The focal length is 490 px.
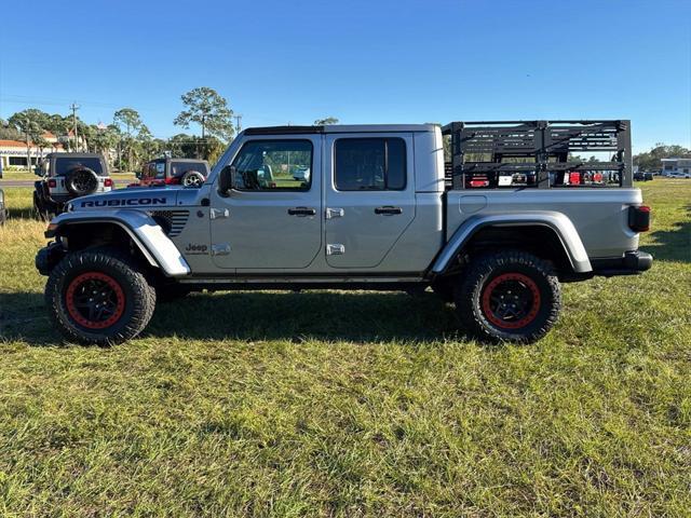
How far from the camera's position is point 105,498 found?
2225 millimetres

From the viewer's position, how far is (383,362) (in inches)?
149

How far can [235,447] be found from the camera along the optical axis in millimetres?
2605

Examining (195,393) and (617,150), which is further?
(617,150)

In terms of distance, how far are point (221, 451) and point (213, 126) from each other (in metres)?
63.3

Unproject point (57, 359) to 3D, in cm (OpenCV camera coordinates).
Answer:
(-224, 79, 382)

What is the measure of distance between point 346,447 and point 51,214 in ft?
39.6

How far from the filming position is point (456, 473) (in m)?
2.39

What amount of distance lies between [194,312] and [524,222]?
334 cm

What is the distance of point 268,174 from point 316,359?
1.61m

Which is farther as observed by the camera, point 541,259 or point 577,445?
point 541,259

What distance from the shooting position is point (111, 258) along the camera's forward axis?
162 inches

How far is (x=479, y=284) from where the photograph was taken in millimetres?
4055

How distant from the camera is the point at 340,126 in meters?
4.12

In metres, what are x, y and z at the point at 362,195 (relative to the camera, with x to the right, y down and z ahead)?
(0.14, -0.52, 4.08)

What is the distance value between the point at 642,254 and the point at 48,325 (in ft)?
17.8

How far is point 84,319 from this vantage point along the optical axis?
418 centimetres

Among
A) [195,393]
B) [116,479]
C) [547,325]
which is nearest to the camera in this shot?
[116,479]

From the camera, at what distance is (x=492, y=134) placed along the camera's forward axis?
4070 millimetres

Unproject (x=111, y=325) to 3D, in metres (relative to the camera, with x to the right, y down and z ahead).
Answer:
(-1.98, 0.56, 4.16)

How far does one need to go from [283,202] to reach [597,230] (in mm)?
2605

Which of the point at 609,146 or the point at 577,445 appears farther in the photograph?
the point at 609,146

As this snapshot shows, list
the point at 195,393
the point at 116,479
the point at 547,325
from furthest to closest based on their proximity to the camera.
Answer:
the point at 547,325 → the point at 195,393 → the point at 116,479
